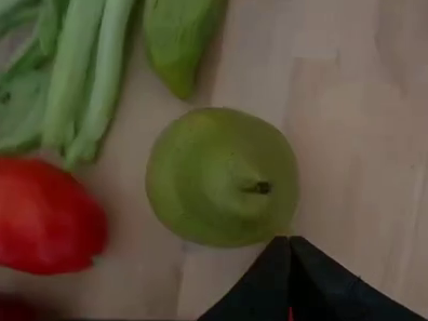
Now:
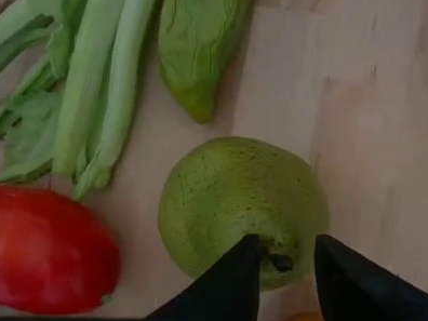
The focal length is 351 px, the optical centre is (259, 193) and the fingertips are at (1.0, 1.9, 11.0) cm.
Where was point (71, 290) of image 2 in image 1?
[63, 251]
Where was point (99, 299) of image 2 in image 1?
[90, 260]
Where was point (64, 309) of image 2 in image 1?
[57, 268]
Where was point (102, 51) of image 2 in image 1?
[89, 30]
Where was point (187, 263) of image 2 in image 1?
[173, 218]
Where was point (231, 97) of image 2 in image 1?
[210, 77]
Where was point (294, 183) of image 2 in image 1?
[270, 146]
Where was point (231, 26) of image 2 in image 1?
[211, 8]
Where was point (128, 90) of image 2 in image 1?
[114, 66]
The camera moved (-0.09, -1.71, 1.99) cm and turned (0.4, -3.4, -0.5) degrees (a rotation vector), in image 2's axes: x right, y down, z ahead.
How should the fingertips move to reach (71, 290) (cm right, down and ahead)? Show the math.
Match in image 1: (63, 251)
Lens distortion: small
Corrected for the turn = (63, 251) rotated by (-0.4, 3.4, 0.5) degrees = (89, 250)
Parallax in y = 250 - 290 = -40 px
Pixels from centre = 250 - 193 = 57 px
Depth = (focal length * move down - pixels from centre * move ahead) / parallax = (351 * (-1.71) - 57 * 1.99) / (-40) = (-600.21 - 113.43) / (-40) = -713.64 / (-40) = 17.8 cm
Right of the camera = (x - centre x) * depth / focal length = (71 - 259) * 17.8 / 351 = -9.5 cm
Down from the camera = (y - centre y) * depth / focal length = (290 - 193) * 17.8 / 351 = 4.9 cm
Offset = (right, down, depth) - fingertips = (-9.5, 4.9, 17.8) - (1.0, 1.9, 11.0) = (-10.5, 3.0, 6.8) cm
If I closed now, would that point be between the fingertips? no
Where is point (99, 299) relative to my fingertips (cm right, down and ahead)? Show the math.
Match in image 1: (90, 260)
Lens distortion: small
Corrected for the turn = (90, 260) rotated by (-0.4, 3.4, 0.5) degrees = (114, 259)
Parallax in y = 259 - 299 = -40 px
Pixels from centre = 259 - 193 = 66 px
Depth = (focal length * move down - pixels from centre * move ahead) / parallax = (351 * (-1.71) - 66 * 1.99) / (-40) = (-600.21 - 131.34) / (-40) = -731.55 / (-40) = 18.3 cm
Right of the camera = (x - centre x) * depth / focal length = (99 - 259) * 18.3 / 351 = -8.3 cm
Down from the camera = (y - centre y) * depth / focal length = (299 - 193) * 18.3 / 351 = 5.5 cm
Offset = (right, down, depth) - fingertips = (-8.3, 5.5, 18.3) - (1.0, 1.9, 11.0) = (-9.3, 3.6, 7.3) cm
If I closed now, would that point be between the fingertips? no
